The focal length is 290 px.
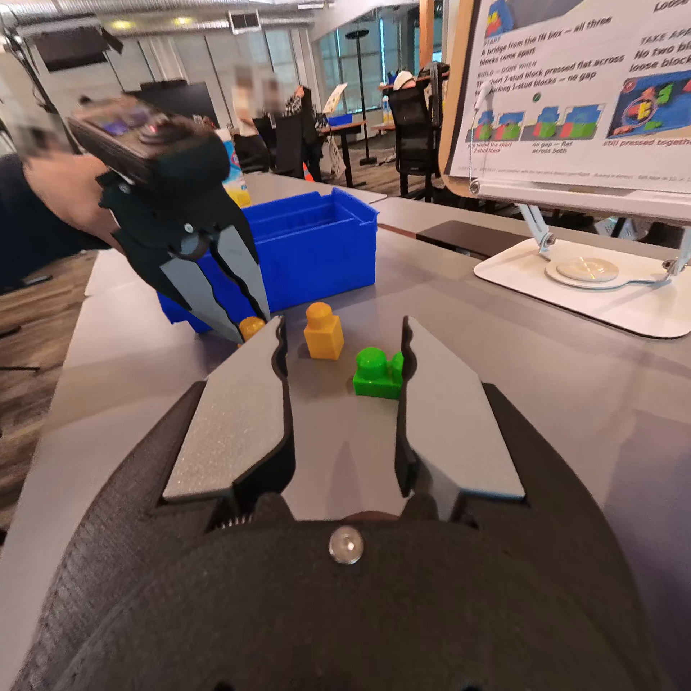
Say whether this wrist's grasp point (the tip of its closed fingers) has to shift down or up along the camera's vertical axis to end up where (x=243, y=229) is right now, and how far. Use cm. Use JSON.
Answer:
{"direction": "up", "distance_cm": 8.7}

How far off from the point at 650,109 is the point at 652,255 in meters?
0.26

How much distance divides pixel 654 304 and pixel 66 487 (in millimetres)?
582

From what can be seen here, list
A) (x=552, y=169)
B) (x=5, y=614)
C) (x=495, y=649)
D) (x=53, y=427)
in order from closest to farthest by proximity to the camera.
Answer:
(x=495, y=649), (x=5, y=614), (x=552, y=169), (x=53, y=427)

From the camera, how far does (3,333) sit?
2245 mm

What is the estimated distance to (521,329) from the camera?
12.23 inches

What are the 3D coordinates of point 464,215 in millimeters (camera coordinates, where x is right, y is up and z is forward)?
(250, 274, 610)

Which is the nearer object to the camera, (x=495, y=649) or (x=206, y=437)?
(x=495, y=649)

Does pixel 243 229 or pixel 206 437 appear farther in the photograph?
pixel 243 229

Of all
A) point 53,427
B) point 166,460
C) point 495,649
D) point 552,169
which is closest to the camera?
point 495,649

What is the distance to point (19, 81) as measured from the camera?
14.211ft

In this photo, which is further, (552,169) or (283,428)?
(552,169)

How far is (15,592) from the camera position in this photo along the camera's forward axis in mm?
187

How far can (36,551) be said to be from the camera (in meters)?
0.21

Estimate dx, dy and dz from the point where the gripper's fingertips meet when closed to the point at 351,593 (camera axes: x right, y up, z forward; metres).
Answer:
(0.001, -0.052, -0.108)

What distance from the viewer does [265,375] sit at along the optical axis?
0.09 metres

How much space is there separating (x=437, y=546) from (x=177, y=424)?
6.7 cm

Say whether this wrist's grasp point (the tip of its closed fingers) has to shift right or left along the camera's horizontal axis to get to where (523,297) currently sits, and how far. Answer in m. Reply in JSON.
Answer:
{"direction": "right", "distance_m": 0.219}

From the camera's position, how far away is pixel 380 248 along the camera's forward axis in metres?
0.54

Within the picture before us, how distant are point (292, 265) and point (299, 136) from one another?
2188 millimetres

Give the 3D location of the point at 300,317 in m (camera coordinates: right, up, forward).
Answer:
(-0.061, 0.038, 0.394)

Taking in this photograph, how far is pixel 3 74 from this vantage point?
13.890ft

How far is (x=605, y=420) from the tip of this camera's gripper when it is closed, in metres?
0.22

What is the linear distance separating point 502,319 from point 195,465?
34.1 centimetres

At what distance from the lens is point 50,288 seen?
2972 mm

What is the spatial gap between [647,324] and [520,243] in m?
0.23

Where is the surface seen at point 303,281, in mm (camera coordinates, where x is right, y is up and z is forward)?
(-57, 87, 397)
